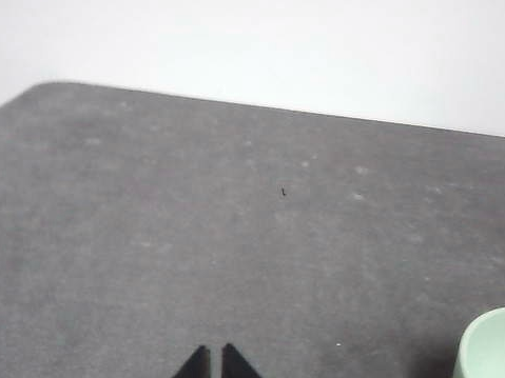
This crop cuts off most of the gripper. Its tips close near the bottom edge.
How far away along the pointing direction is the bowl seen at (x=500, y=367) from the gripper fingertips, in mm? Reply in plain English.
Along the gripper's pointing direction, the bowl seen at (x=500, y=367) lies ahead of the fingertips by 115mm.
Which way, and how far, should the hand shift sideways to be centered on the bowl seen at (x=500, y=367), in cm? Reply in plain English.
The off-center distance of the bowl seen at (x=500, y=367) from the gripper centerline is 15.2cm right.
